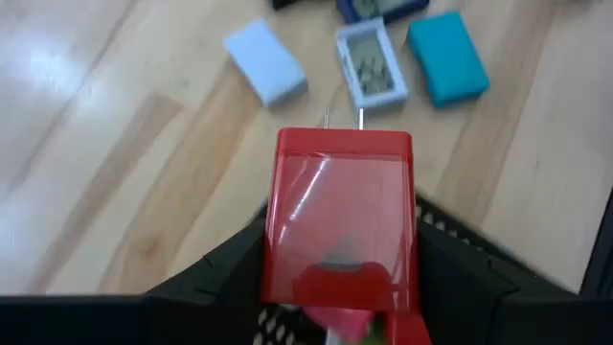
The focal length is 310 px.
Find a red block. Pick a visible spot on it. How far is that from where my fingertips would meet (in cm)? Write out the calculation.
Where the fingertips would meet: pixel (338, 229), depth: about 11.0 cm
Red block: pixel (342, 220), depth: about 8.9 cm
Forward = object depth - fingertip depth = 8.9 - 11.0 = -2.1 cm
Right of the fingertips: about -0.1 cm
Down from the fingertips: about -0.6 cm
Straight-line distance = sqrt(forward^2 + right^2 + down^2) = sqrt((-2.1)^2 + (-0.1)^2 + (-0.6)^2) = 2.2 cm
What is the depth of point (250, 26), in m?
0.227
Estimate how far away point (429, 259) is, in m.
0.084
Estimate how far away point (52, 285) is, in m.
0.210
